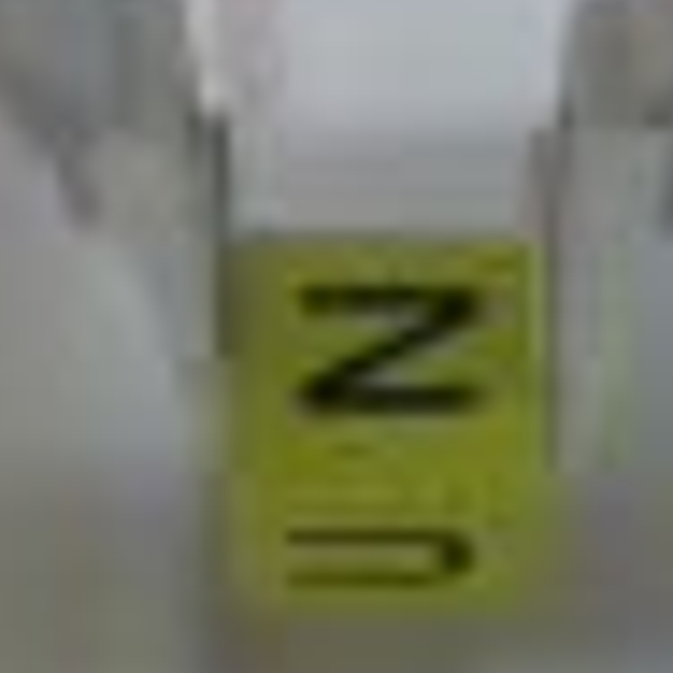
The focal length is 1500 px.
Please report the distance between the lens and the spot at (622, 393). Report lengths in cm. About 23.2 centimeters.
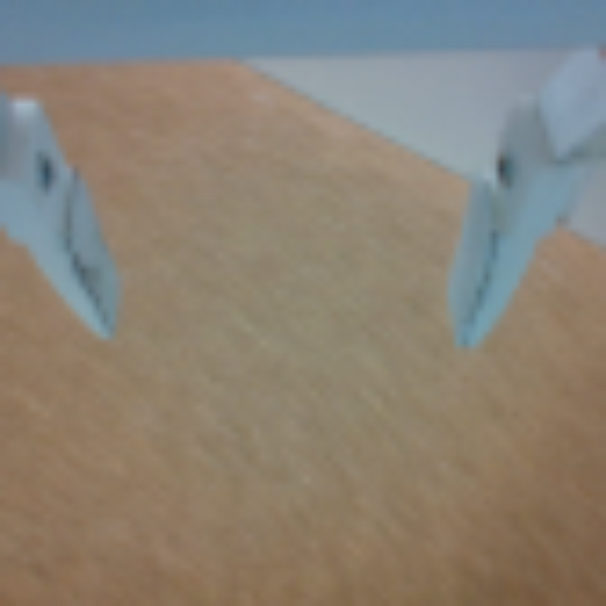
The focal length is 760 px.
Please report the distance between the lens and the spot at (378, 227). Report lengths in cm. About 43.0 centimeters.
